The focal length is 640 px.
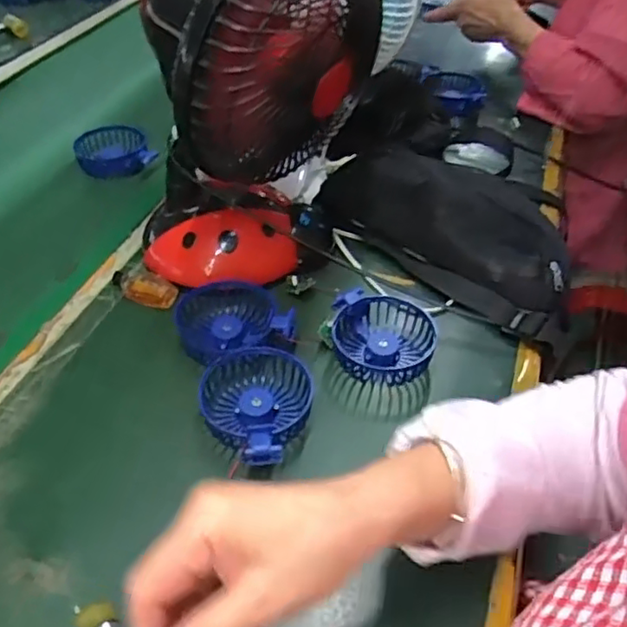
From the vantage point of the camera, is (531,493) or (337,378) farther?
(337,378)

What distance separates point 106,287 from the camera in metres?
0.620

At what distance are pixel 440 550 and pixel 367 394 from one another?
19.0 cm

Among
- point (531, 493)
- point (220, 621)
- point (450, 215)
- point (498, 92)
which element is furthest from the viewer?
point (498, 92)

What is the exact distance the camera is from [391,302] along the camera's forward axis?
572mm

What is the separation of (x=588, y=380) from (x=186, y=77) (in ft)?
1.107

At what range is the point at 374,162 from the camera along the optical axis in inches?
27.38

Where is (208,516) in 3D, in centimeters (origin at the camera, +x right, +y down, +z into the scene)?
(-4.6, 8.9, 28.2)

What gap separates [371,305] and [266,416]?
5.78 inches

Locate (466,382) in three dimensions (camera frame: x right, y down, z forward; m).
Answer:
(0.129, 0.058, 0.543)

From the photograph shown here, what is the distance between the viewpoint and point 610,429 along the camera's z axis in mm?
377

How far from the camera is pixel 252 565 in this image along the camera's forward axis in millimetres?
281

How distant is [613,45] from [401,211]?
29.8 centimetres

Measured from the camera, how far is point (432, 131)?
779 mm

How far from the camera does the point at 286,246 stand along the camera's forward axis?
63.8 centimetres

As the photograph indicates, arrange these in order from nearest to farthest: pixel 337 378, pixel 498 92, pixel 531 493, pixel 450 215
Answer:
pixel 531 493 < pixel 337 378 < pixel 450 215 < pixel 498 92

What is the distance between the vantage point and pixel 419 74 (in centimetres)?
81.6

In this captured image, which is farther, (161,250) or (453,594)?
(161,250)

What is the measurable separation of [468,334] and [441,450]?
9.47 inches

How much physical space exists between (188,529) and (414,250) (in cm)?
42.1

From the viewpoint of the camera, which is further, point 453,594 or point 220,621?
point 453,594

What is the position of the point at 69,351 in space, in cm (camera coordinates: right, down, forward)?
(-21.3, 3.3, 55.9)

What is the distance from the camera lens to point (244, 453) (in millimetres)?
458
